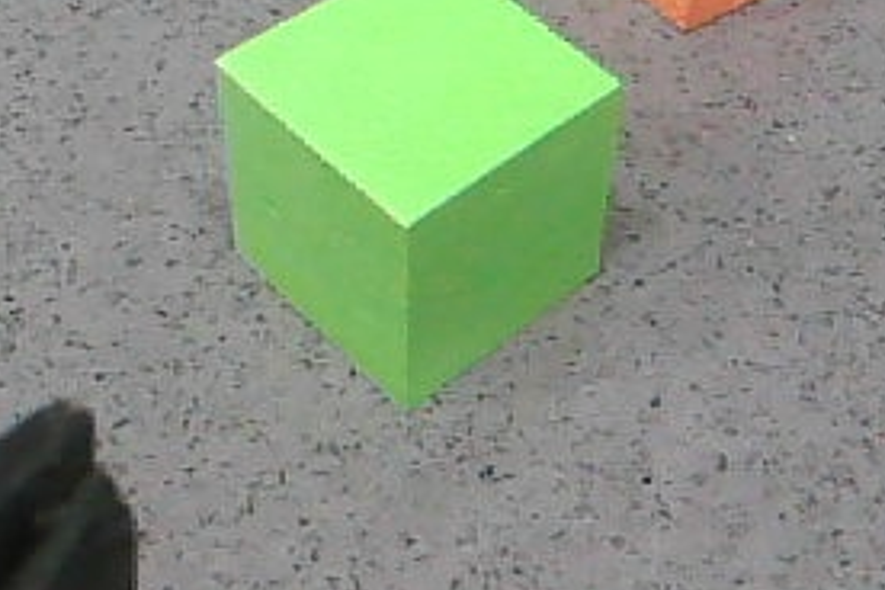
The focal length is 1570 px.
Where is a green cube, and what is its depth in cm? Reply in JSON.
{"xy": [418, 168], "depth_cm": 30.4}
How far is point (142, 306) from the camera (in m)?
0.35
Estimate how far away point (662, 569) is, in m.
0.32
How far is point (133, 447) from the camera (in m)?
0.33
